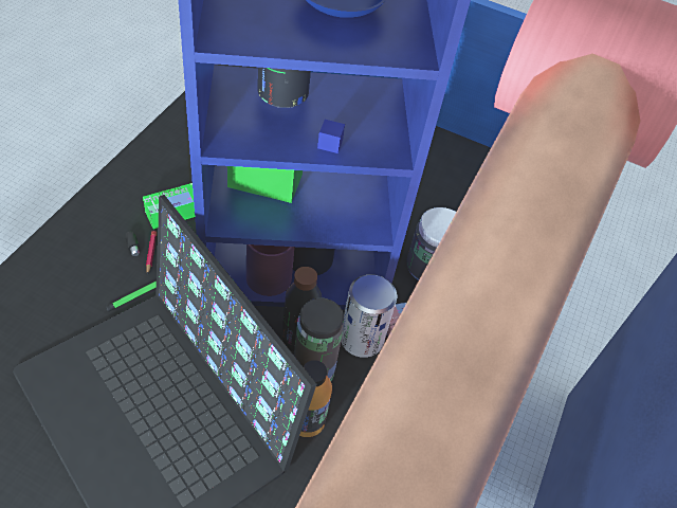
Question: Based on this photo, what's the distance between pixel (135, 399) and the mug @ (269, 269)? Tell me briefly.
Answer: Approximately 10.0 inches.

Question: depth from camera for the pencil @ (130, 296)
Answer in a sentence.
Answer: It's 41.4 inches away.

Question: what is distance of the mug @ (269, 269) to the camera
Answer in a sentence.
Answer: I'd estimate 40.2 inches.

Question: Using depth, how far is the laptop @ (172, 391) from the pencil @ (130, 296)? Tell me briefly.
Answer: Approximately 6.9 inches.

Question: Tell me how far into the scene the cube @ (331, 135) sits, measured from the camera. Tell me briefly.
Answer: Approximately 33.2 inches.

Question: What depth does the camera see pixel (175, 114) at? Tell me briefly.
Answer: Roughly 52.0 inches.

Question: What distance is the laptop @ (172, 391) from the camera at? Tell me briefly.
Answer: 37.8 inches or so.

